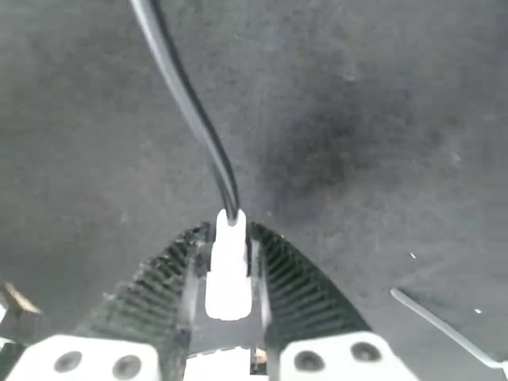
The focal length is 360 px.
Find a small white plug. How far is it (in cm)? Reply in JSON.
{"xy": [228, 279], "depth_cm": 11.8}
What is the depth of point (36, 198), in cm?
15.1
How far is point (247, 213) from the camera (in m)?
0.15
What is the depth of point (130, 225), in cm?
16.2
